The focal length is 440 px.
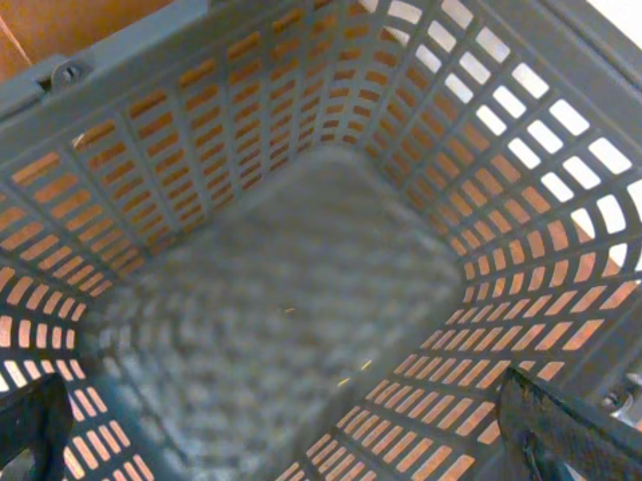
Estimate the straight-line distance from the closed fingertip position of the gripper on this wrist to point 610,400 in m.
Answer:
0.175

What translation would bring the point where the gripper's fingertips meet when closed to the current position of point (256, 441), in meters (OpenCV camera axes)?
(-0.052, 0.153, 0.304)

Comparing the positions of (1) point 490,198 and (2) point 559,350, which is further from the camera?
(1) point 490,198

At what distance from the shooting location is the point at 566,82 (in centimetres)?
28.0

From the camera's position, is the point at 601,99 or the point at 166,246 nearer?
the point at 601,99

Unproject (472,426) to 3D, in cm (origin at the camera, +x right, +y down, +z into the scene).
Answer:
(8.3, 10.2, 24.3)

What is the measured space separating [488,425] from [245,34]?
0.266 m

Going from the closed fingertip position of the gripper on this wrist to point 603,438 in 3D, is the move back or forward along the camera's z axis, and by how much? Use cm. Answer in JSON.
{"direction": "back", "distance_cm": 2.4}

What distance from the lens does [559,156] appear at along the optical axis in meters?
0.312

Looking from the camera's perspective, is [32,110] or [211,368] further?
[211,368]

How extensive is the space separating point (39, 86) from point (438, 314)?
39.5 centimetres

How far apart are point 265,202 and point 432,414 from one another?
27.1cm

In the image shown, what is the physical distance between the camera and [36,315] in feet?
1.057

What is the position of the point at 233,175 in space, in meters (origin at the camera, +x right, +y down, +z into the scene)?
(-0.083, -0.061, 0.404)

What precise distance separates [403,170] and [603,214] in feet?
0.620

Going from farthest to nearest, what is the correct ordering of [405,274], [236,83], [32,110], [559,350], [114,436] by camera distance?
[405,274] → [114,436] → [236,83] → [559,350] → [32,110]

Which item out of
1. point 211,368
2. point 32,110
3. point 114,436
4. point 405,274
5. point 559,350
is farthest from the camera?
point 405,274

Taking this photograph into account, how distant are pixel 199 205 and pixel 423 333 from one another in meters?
0.258

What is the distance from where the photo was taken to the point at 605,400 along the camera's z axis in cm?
19.9

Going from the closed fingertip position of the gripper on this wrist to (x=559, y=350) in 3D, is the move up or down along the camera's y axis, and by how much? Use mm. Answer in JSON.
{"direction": "down", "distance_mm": 28}

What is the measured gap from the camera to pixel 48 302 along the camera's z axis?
33.4 cm

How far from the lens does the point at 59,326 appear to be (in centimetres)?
35.8

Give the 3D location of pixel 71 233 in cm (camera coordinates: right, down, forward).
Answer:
(-18.0, -0.5, 29.9)

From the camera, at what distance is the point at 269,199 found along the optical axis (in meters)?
0.468

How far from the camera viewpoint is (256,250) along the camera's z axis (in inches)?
17.72

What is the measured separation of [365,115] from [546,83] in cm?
17.8

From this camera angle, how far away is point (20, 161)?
218mm
